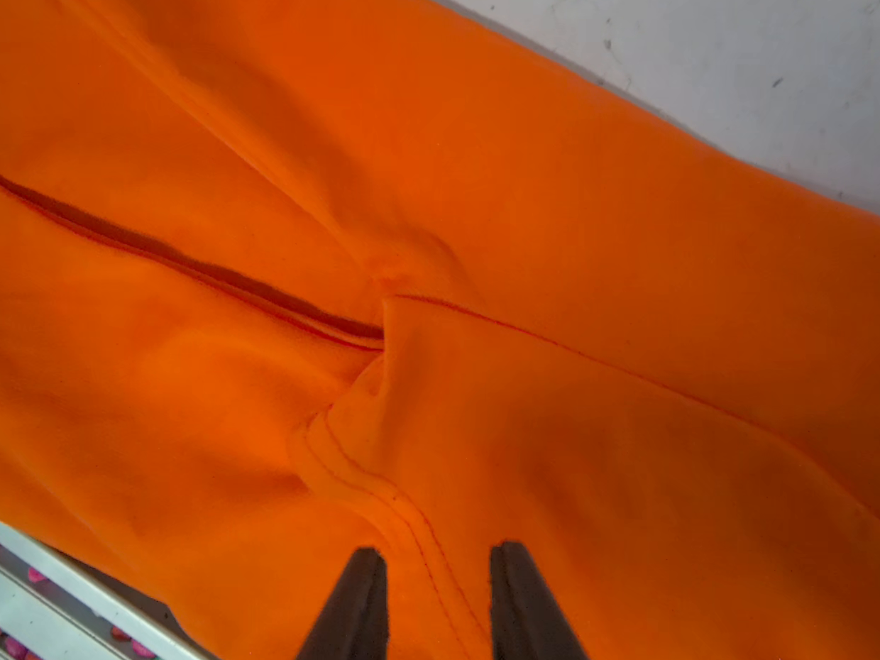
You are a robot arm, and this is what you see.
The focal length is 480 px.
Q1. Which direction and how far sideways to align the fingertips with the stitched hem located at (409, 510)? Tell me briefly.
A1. Should be 8 mm to the left.

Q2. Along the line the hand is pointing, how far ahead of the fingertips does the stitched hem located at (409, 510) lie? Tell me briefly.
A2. 40 mm ahead.

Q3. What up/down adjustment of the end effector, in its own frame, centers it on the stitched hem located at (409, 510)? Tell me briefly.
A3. The gripper should go 30 mm down.

